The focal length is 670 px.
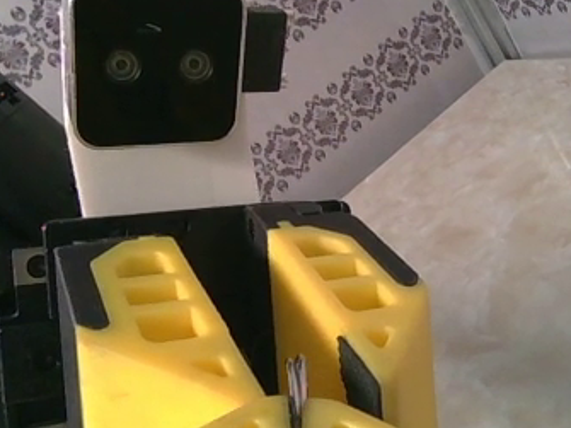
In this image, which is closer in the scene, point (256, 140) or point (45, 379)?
point (45, 379)

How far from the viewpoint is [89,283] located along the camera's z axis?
131 millimetres

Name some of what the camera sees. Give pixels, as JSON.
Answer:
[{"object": "keyring", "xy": [295, 382]}]

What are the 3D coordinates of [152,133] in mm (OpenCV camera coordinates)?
(-35, -21, 174)

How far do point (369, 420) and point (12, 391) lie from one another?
11.2cm

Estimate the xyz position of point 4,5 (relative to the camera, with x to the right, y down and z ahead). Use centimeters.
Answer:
(-28.3, -21.0, 66.7)

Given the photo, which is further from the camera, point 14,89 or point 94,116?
point 14,89

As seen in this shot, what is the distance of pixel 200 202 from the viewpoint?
0.182 meters

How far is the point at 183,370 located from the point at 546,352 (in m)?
0.361

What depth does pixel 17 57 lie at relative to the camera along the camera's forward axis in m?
0.680

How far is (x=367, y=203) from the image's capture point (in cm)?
73.2

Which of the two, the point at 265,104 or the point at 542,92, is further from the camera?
the point at 265,104

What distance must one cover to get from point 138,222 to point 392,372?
8.2cm

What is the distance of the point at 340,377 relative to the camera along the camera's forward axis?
0.122 m

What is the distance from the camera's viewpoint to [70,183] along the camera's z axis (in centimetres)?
24.4

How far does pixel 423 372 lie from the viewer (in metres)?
0.128

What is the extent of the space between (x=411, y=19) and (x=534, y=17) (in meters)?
0.146

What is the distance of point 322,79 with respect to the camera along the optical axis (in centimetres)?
80.4
